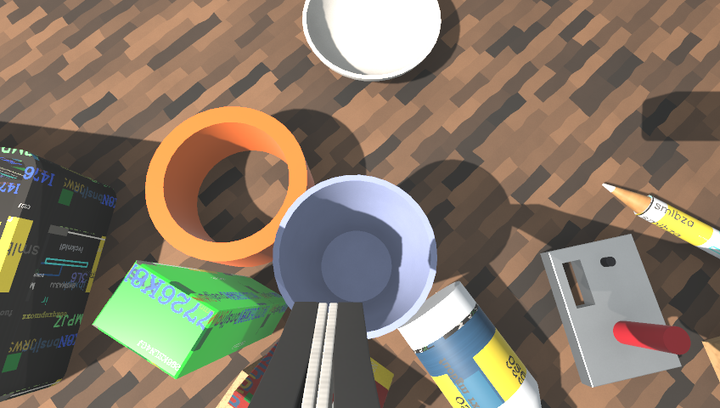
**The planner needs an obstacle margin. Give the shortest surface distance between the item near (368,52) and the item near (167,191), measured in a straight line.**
approx. 60mm

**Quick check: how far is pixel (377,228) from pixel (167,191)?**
approx. 133mm

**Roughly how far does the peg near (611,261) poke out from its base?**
approx. 6mm

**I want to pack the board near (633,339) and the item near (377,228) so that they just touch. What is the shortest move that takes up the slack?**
approx. 100mm

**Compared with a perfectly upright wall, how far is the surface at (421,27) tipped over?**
approx. 45°

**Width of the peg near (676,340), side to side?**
approx. 14mm

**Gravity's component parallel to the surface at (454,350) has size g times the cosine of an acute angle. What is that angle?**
approx. 75°

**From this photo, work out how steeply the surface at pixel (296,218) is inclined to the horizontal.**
approx. 82°

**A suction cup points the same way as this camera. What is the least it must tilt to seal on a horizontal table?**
approx. 13°

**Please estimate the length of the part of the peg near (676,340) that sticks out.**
approx. 41mm

